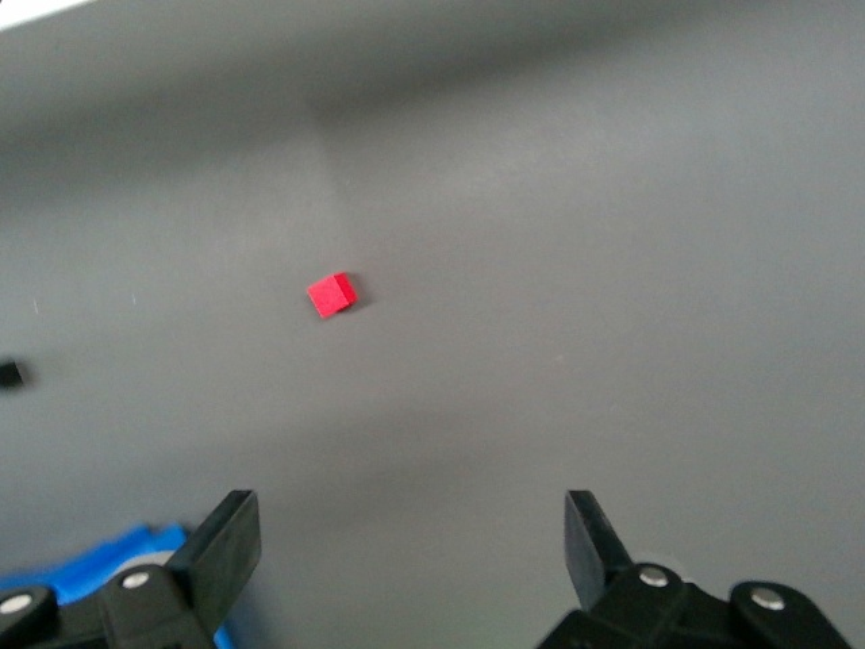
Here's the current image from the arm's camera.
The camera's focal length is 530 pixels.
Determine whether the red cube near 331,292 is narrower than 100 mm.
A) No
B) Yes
B
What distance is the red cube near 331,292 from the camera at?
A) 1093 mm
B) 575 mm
B
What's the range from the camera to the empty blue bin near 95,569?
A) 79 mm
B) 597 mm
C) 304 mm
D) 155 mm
B
